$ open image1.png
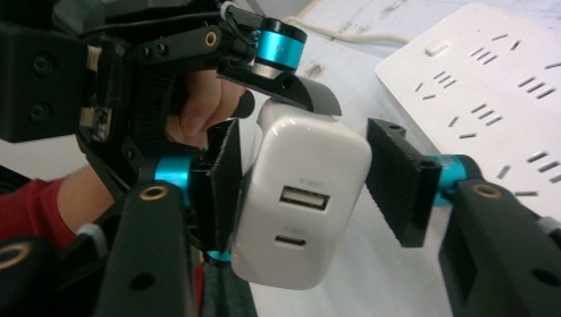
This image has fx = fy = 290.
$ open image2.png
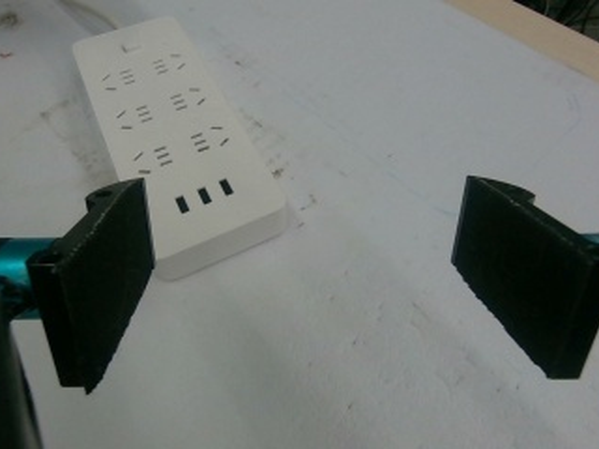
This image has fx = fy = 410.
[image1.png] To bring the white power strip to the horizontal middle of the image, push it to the left.
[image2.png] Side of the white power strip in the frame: left.
